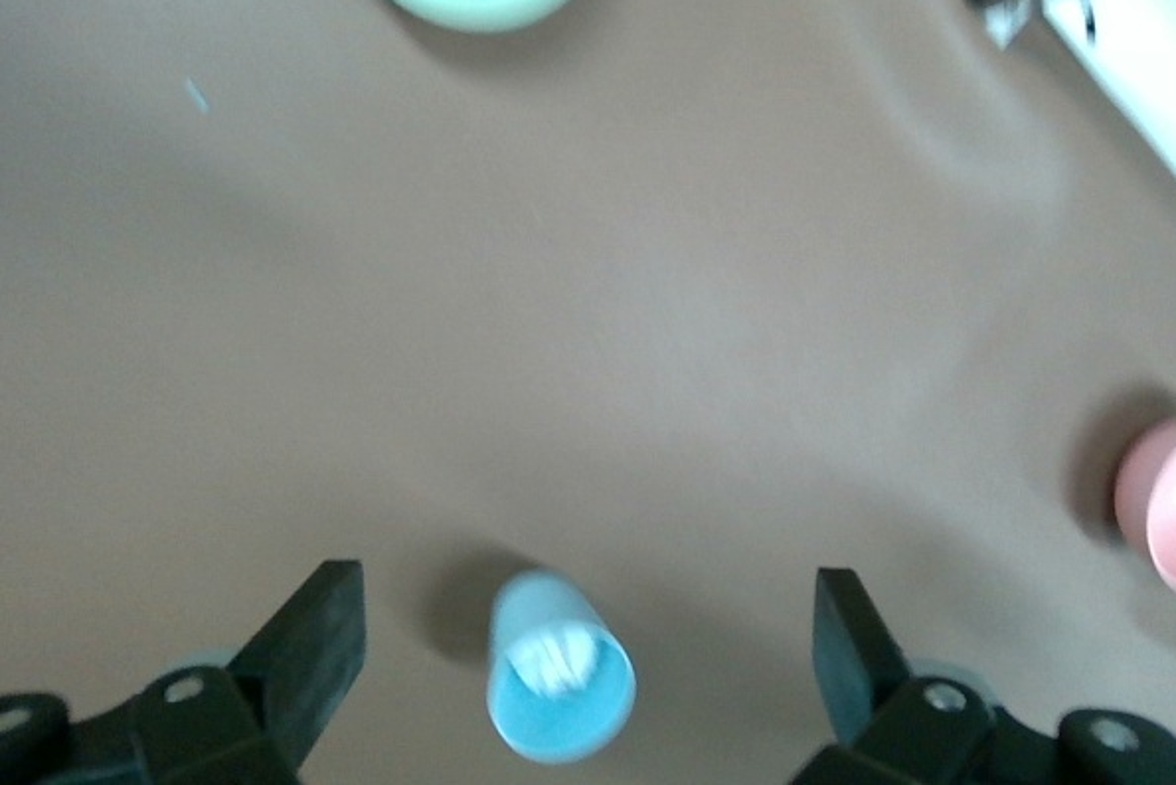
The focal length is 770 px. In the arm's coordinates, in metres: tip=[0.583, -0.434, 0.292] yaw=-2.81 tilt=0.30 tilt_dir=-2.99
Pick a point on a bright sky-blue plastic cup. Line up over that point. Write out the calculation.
Bright sky-blue plastic cup: at (560, 685)
Going straight down, the gripper lands at: (474, 362)
Error right in the picture ≈ 0.030 m
Error up in the picture ≈ -0.165 m
Picture right, in the arm's axes = (cos(yaw), sin(yaw)) = (cos(-2.81), sin(-2.81)) = (-0.946, -0.326)
Picture up, in the arm's axes = (-sin(yaw), cos(yaw)) = (0.326, -0.946)
Move = error right * picture right + error up * picture up = 0.030 * (-0.946, -0.326) + (-0.165) * (0.326, -0.946) = (-0.082, 0.146) m
Target = tip + move = (0.583, -0.434) + (-0.082, 0.146) = (0.501, -0.288) m
Distance to move = sqrt((-0.082)^2 + 0.146^2) = 0.167 m
Lined up before moving (within 0.02 m)? 0.167 >= 0.02, so no
